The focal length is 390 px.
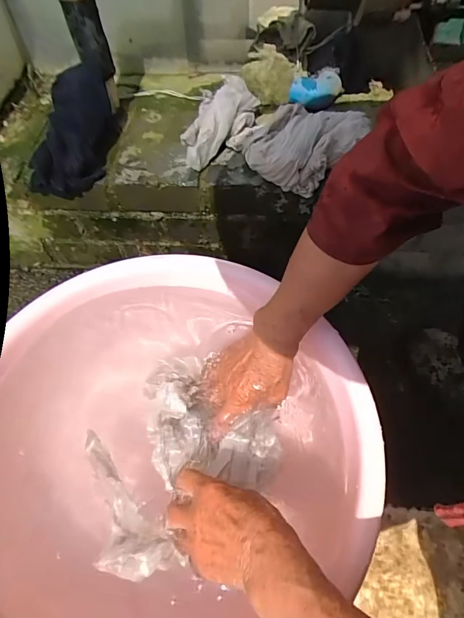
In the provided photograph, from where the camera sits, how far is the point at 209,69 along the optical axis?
0.649m

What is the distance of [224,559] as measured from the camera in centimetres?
32.4

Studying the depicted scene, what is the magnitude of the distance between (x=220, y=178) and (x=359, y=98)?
271 mm

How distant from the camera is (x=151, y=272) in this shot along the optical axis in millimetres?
510

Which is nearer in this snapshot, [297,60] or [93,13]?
[93,13]

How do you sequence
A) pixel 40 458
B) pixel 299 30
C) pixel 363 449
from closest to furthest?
pixel 363 449 → pixel 40 458 → pixel 299 30

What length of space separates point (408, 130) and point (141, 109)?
46.0cm

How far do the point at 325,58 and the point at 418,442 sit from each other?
0.569 m

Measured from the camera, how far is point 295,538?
1.002 feet

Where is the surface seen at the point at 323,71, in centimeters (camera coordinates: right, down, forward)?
(13.2, -34.3, 56.7)

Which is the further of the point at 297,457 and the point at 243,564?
the point at 297,457

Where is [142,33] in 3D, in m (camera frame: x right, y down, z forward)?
(-0.140, -0.431, 0.615)

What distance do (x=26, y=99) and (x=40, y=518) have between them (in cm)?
61.4

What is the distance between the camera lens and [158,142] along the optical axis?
55.7 centimetres

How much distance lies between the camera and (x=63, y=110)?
19.79 inches

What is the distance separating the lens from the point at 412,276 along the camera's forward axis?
0.618 meters

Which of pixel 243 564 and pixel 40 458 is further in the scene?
pixel 40 458

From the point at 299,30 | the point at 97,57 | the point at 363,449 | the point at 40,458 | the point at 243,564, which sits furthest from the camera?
the point at 299,30

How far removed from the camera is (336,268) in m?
0.352

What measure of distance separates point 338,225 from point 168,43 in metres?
0.509

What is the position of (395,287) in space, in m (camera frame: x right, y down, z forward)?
(0.260, -0.034, 0.626)

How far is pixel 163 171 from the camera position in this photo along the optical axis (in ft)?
1.720

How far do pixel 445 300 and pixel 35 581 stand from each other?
0.636 metres
